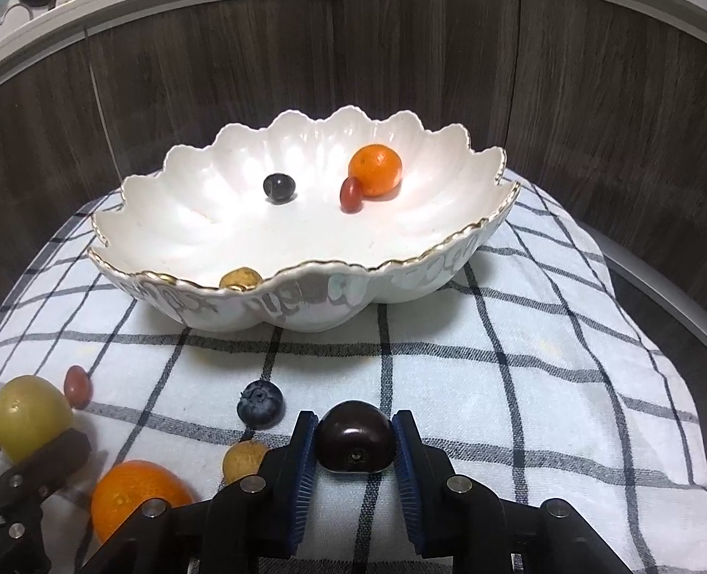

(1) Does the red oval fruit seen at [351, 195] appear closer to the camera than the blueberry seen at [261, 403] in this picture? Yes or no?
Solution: No.
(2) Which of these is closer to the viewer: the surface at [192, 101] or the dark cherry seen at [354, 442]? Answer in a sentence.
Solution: Comparing how far the surface at [192, 101] and the dark cherry seen at [354, 442] are from the camera, the nearer is the dark cherry seen at [354, 442].
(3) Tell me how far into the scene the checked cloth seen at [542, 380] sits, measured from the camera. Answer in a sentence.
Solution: In camera coordinates, the checked cloth seen at [542, 380] has a depth of 145 millimetres.
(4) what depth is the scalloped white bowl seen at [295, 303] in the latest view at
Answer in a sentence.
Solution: The estimated depth of the scalloped white bowl seen at [295, 303] in the latest view from the camera is 121 millimetres.
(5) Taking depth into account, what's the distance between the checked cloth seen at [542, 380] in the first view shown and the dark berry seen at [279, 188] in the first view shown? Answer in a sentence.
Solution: Measured in 3D, the distance from the checked cloth seen at [542, 380] in the first view shown to the dark berry seen at [279, 188] in the first view shown is 242 millimetres.
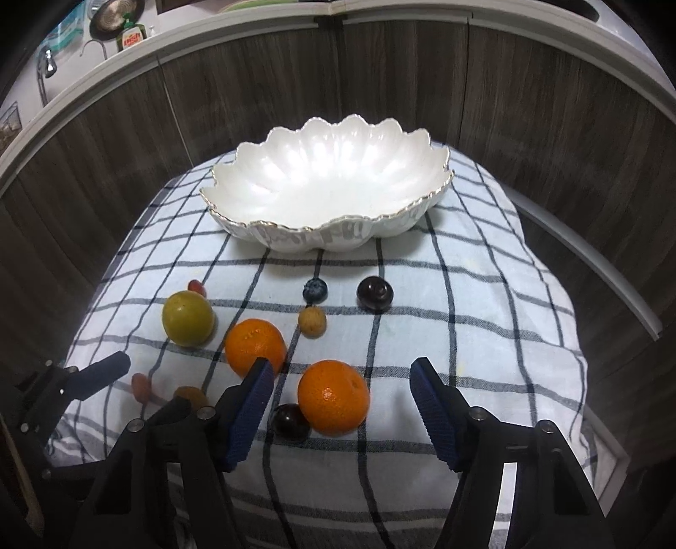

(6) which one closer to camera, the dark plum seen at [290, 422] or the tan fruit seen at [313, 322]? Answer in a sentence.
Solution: In this photo, of the dark plum seen at [290, 422] and the tan fruit seen at [313, 322], the one closer to the camera is the dark plum.
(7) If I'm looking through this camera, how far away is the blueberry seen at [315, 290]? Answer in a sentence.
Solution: The image puts the blueberry seen at [315, 290] at a depth of 216 millimetres.
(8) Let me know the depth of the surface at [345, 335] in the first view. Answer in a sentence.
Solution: Relative to the camera, the surface at [345, 335] in the first view sits at a depth of 179 millimetres.
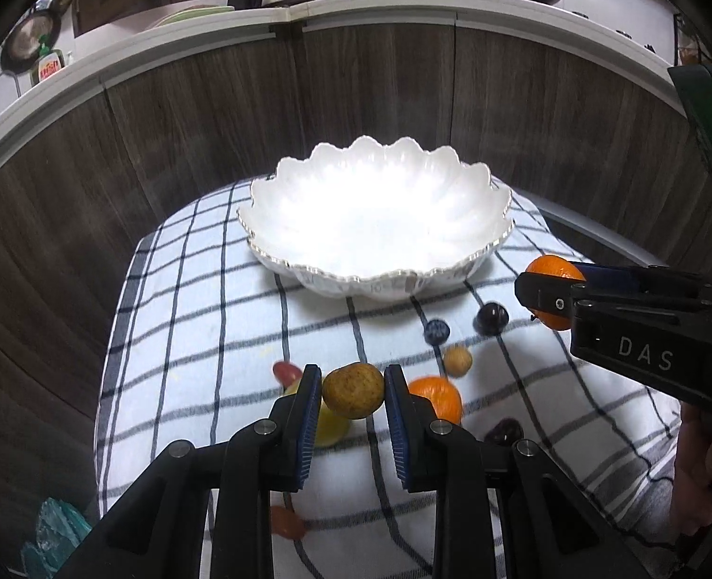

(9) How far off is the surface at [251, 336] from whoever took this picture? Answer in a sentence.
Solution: The surface at [251, 336] appears at a camera distance of 245 millimetres.
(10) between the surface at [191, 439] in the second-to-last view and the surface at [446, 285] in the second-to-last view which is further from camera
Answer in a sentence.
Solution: Given the surface at [191, 439] in the second-to-last view and the surface at [446, 285] in the second-to-last view, the farther one from the lens is the surface at [446, 285] in the second-to-last view.
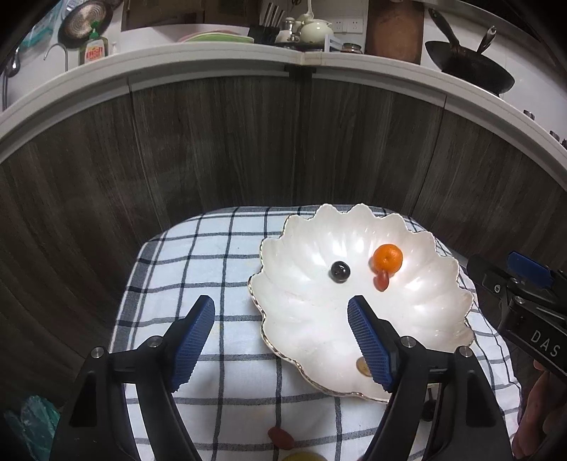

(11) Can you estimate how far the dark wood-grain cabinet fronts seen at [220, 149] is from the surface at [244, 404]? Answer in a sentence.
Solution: Measured point to point, the surface at [244, 404] and the dark wood-grain cabinet fronts seen at [220, 149] are 465 millimetres apart.
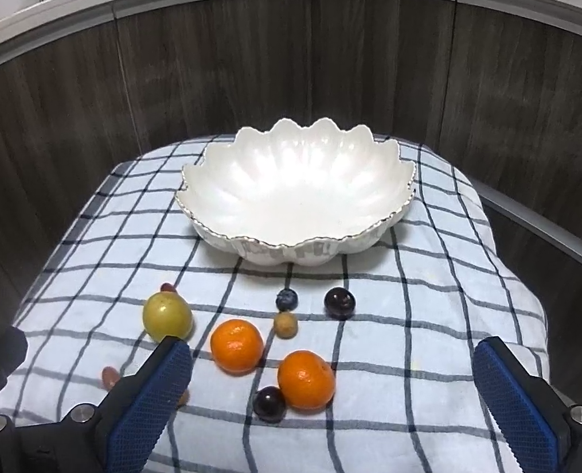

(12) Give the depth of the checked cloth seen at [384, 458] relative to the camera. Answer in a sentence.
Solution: From where the picture was taken, the checked cloth seen at [384, 458] is about 212 millimetres away.
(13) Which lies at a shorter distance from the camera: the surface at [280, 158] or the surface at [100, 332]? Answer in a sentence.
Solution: Between the surface at [280, 158] and the surface at [100, 332], the one more in the foreground is the surface at [100, 332].
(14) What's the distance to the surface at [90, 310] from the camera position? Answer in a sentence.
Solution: The surface at [90, 310] has a depth from the camera of 343 millimetres.
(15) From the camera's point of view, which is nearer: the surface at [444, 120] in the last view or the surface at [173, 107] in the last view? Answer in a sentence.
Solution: In the comparison between the surface at [444, 120] in the last view and the surface at [173, 107] in the last view, the closer to the camera is the surface at [444, 120] in the last view.
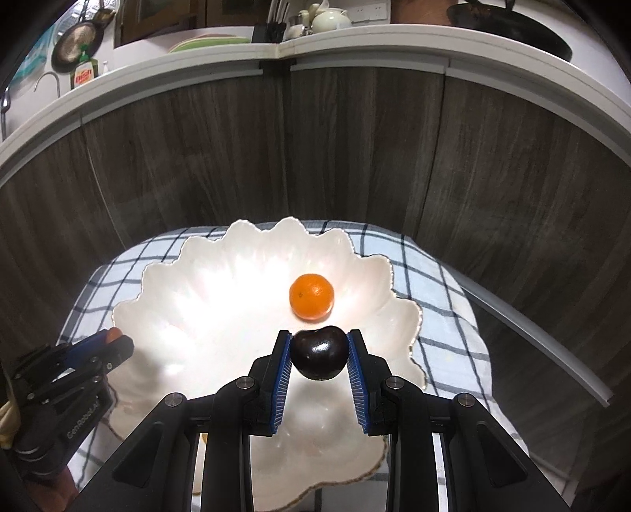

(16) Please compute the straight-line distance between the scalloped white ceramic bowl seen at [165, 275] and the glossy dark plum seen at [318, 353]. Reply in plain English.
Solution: Straight-line distance, the scalloped white ceramic bowl seen at [165, 275] to the glossy dark plum seen at [318, 353]: 218 millimetres.
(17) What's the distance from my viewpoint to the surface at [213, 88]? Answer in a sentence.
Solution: Seen from the camera, the surface at [213, 88] lies at a depth of 354 millimetres.
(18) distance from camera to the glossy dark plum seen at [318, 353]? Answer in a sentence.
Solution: The distance from the camera to the glossy dark plum seen at [318, 353] is 108 millimetres.
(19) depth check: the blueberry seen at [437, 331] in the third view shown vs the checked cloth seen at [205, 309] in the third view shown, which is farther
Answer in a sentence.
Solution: Comparing how far the blueberry seen at [437, 331] in the third view shown and the checked cloth seen at [205, 309] in the third view shown are from the camera, the farther is the checked cloth.
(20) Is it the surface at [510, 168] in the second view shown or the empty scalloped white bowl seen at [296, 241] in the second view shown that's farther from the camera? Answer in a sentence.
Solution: Between the surface at [510, 168] in the second view shown and the empty scalloped white bowl seen at [296, 241] in the second view shown, the more distant from the lens is the surface at [510, 168] in the second view shown.
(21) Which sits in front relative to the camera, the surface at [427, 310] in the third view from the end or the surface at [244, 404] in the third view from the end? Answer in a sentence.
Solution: Depth-wise, of the surface at [427, 310] in the third view from the end and the surface at [244, 404] in the third view from the end, the nearer is the surface at [244, 404] in the third view from the end.
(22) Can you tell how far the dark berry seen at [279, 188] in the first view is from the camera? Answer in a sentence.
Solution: The image puts the dark berry seen at [279, 188] in the first view at a depth of 276 millimetres.
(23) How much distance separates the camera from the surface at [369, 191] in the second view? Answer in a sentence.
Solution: The depth of the surface at [369, 191] in the second view is 310 millimetres.
